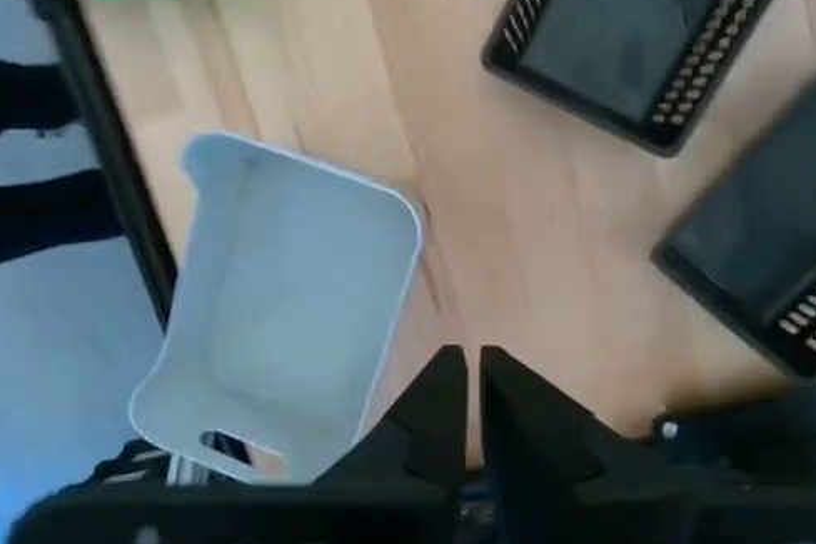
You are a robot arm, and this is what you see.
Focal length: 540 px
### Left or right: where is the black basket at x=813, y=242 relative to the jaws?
right

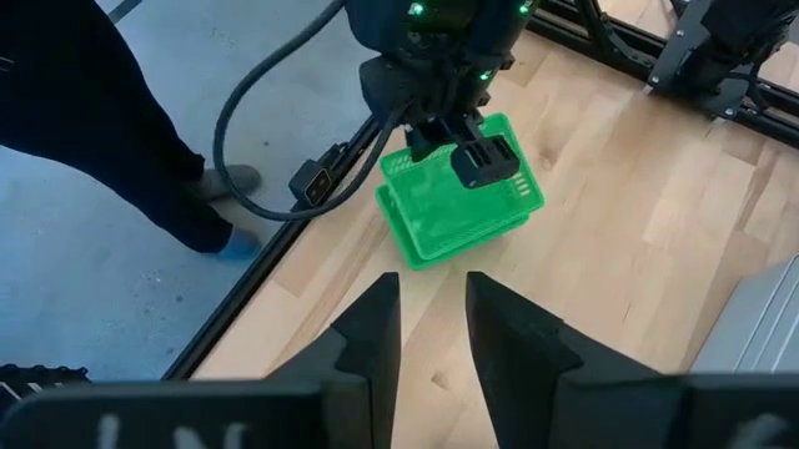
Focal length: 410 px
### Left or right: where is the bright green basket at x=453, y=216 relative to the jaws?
right

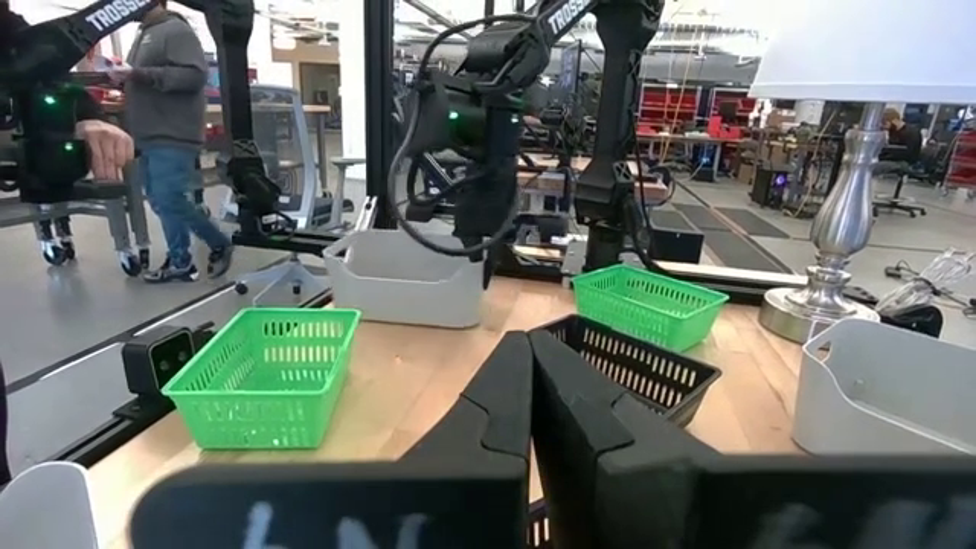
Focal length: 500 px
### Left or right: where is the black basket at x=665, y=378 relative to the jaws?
right

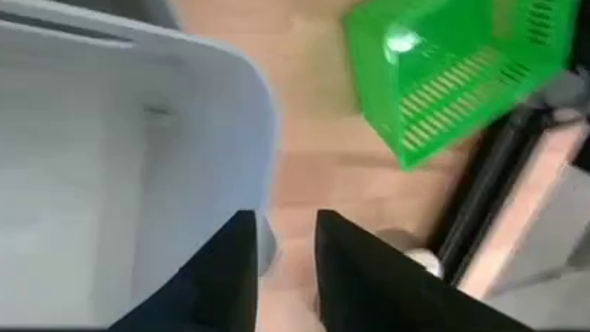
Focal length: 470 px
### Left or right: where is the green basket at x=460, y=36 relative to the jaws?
right

